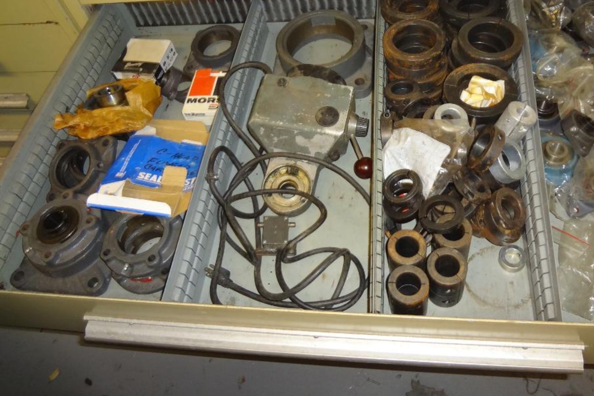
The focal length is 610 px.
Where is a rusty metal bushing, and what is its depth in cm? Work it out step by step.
Pixel: (463, 82)
Edge pixels: (444, 80), (516, 99)
Apparent size = sqrt((516 - 444)^2 + (99 - 80)^2) = 74 px
Real size ≈ 11.5 cm
Distance = focal length * real size / apparent size = 610 * 11.5 / 74 = 94.8 cm
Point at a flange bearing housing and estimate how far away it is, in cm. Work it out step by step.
Pixel: (62, 251)
Edge pixels: (57, 292), (69, 193)
Apparent size = sqrt((69 - 57)^2 + (292 - 193)^2) = 100 px
Real size ≈ 15.4 cm
Distance = focal length * real size / apparent size = 610 * 15.4 / 100 = 93.9 cm
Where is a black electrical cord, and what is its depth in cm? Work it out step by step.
Pixel: (257, 211)
Edge pixels: (220, 82), (311, 308)
Apparent size = sqrt((311 - 220)^2 + (308 - 82)^2) = 244 px
Real size ≈ 36.6 cm
Distance = focal length * real size / apparent size = 610 * 36.6 / 244 = 91.5 cm
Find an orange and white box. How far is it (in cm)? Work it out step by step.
Pixel: (203, 96)
Edge pixels: (196, 120), (210, 69)
Apparent size = sqrt((210 - 196)^2 + (120 - 69)^2) = 53 px
Real size ≈ 9.2 cm
Distance = focal length * real size / apparent size = 610 * 9.2 / 53 = 105.9 cm
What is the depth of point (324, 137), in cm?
94.6
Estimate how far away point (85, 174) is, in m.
1.002
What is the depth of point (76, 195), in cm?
97.7
